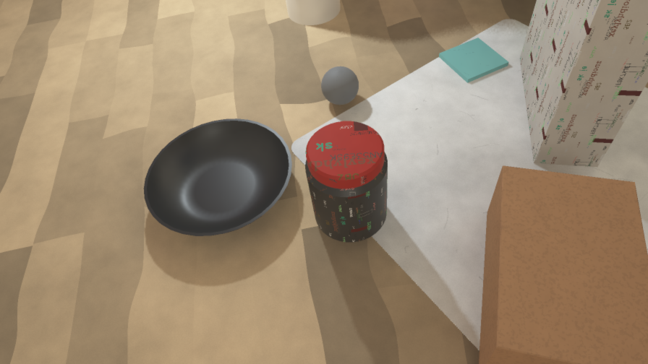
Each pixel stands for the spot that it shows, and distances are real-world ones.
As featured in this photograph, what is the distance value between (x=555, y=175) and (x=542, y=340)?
13.5cm

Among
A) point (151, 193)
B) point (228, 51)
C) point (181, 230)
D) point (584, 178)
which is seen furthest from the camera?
point (228, 51)

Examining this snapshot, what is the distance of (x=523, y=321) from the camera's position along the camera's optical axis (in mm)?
290

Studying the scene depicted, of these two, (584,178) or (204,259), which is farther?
(204,259)

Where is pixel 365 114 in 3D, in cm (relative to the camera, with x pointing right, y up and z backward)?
(4.7, 7.6, -51.6)

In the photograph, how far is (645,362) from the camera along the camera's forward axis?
269mm

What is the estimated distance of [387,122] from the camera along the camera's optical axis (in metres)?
0.505

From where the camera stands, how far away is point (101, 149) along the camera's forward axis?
1.724 feet

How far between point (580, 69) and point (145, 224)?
1.351 ft

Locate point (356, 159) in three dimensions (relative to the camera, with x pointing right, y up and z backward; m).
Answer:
(0.025, 0.017, -0.352)

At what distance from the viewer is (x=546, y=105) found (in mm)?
423

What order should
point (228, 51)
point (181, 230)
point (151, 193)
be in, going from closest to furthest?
point (181, 230) < point (151, 193) < point (228, 51)

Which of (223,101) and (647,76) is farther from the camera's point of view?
(223,101)

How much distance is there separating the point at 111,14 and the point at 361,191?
1.856 feet

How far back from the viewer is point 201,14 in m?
0.679

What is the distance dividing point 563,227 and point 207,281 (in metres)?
0.292

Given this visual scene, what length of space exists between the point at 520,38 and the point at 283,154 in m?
0.342

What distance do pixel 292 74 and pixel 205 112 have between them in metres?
0.117

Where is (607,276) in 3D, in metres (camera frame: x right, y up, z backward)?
(0.187, -0.063, -0.302)

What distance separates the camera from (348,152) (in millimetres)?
357

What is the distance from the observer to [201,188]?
46.9 cm

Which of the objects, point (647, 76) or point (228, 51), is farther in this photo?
point (228, 51)

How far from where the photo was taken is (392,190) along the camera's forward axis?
0.449 metres
